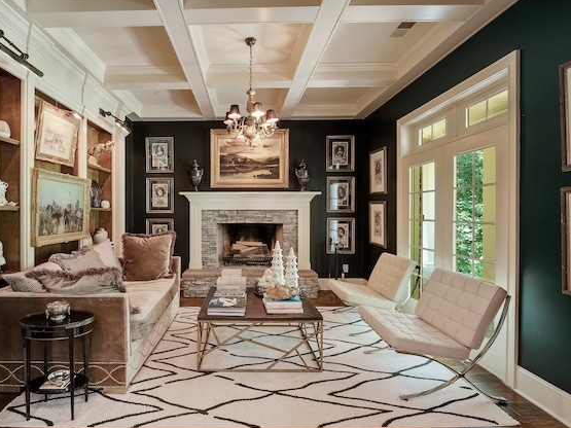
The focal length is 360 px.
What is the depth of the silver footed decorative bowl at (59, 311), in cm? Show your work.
Endpoints: (44, 311), (70, 311)
True span ~ 17.2 cm
Apparent span = 70 - 44 = 26 px
Depth = focal length * true span / apparent span = 360 * 17.2 / 26 = 238.2 cm
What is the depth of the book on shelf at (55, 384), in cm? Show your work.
Endpoints: (39, 387), (68, 387)
True span ~ 19.3 cm
Apparent span = 68 - 39 = 29 px
Depth = focal length * true span / apparent span = 360 * 19.3 / 29 = 239.6 cm
